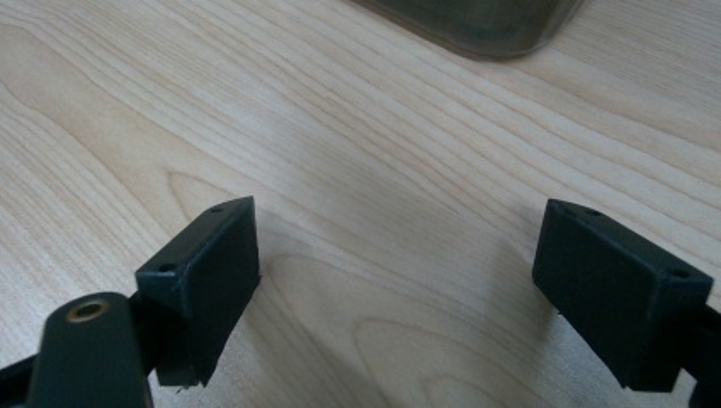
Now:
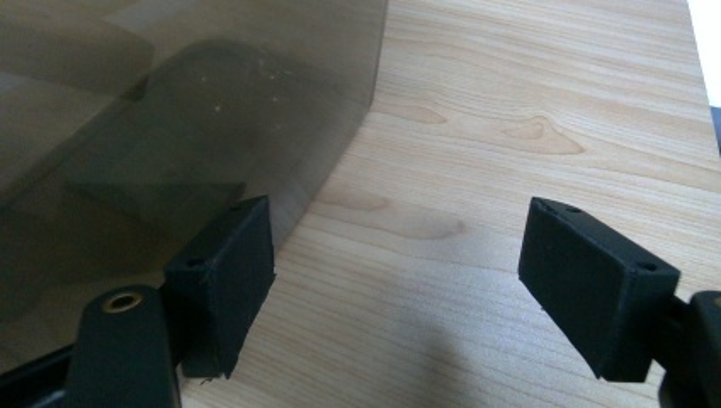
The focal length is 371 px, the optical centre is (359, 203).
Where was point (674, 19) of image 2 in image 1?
out of view
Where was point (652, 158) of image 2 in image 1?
out of view
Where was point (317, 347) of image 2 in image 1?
[641, 36]
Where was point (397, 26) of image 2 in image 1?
out of view
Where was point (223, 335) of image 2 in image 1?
on the gripper
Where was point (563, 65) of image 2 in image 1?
out of view
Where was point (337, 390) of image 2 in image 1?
[664, 62]
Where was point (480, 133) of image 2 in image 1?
out of view
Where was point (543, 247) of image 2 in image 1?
on the gripper
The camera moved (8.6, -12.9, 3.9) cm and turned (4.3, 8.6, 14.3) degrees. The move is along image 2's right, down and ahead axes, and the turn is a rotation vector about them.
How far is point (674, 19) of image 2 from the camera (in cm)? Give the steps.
Match in image 1: out of view, so can't triangulate
Estimated depth ≈ 23.5 cm
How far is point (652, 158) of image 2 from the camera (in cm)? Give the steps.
Match in image 1: out of view, so can't triangulate
Estimated depth ≈ 17.4 cm
